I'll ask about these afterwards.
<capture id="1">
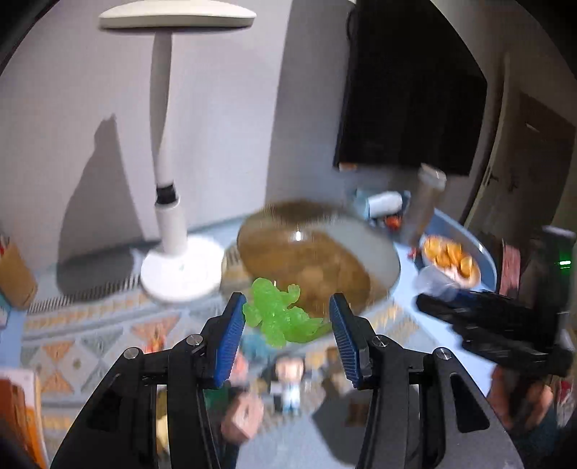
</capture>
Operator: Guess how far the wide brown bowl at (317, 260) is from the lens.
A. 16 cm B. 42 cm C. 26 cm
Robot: B
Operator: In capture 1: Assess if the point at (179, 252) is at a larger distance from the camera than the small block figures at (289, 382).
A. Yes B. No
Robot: A
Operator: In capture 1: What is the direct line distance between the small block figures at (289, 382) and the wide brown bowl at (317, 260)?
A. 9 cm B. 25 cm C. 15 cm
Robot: B
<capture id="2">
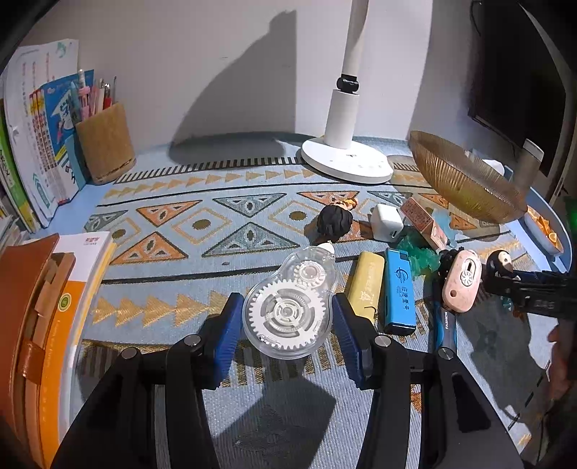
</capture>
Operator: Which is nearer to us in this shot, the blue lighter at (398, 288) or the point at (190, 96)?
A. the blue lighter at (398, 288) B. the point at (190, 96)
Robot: A
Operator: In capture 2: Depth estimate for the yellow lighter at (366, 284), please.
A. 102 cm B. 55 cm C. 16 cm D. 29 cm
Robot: C
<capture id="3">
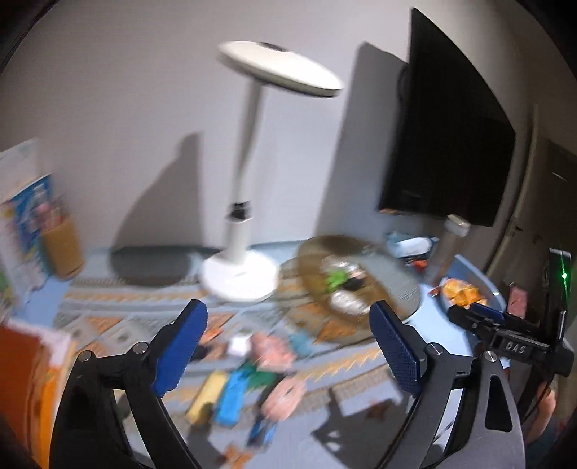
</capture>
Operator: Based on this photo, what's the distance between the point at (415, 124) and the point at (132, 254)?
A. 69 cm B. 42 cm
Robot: A
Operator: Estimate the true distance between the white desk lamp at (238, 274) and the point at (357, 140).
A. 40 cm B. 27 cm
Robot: A
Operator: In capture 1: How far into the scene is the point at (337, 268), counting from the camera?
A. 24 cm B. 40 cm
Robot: B
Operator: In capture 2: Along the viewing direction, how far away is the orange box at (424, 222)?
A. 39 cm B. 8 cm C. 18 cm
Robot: C
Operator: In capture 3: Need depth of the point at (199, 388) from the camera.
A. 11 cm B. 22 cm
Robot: B
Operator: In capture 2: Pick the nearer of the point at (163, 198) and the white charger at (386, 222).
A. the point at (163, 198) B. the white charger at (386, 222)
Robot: B
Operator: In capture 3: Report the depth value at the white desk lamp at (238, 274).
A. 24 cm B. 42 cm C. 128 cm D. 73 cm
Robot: B
